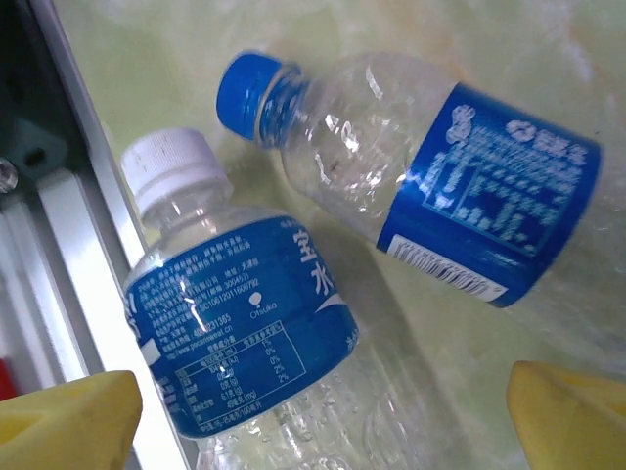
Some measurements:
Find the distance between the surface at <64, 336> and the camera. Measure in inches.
~6.7 inches
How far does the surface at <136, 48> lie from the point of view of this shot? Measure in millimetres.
~172 millimetres
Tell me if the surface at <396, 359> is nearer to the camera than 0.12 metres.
No
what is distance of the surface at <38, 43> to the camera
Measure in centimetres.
~17.1 centimetres
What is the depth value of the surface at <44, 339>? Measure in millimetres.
~171 millimetres
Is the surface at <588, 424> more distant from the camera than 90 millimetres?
No
